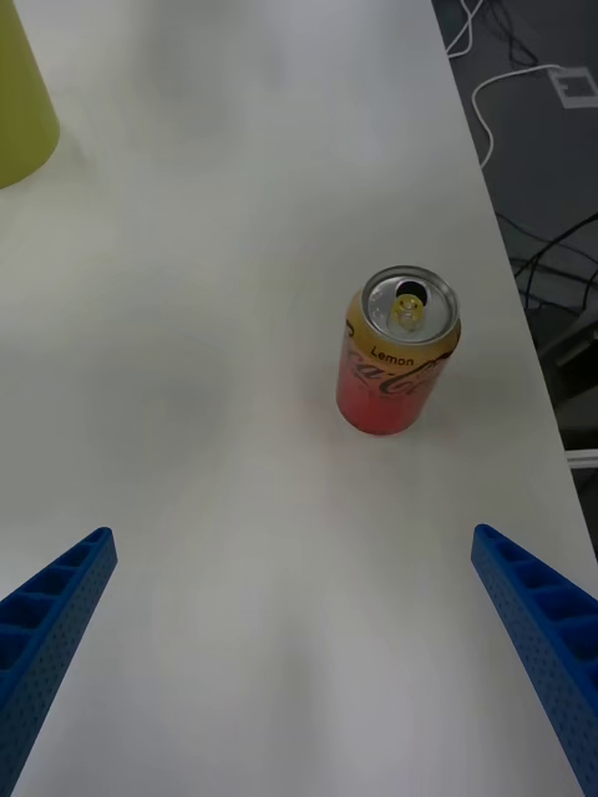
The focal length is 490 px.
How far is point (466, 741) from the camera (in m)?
0.28
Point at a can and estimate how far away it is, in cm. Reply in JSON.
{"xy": [395, 341], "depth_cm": 26.2}
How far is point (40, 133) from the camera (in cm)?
48.4
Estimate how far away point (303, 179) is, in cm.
48.5
